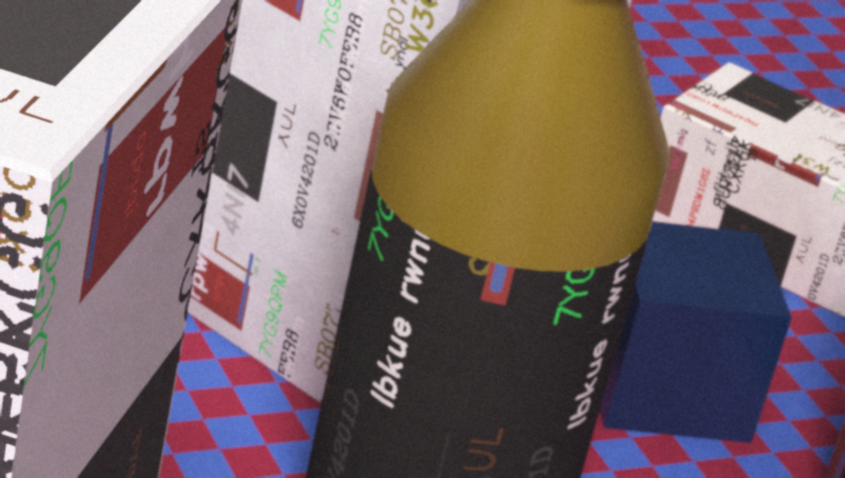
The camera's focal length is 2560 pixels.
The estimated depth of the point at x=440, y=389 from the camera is 54.1 cm.
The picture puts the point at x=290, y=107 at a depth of 62.1 cm.
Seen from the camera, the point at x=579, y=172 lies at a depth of 51.6 cm.
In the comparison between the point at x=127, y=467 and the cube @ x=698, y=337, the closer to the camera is the point at x=127, y=467.
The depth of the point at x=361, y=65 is 60.1 cm.
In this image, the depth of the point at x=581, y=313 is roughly 53.5 cm.
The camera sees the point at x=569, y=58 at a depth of 51.3 cm.
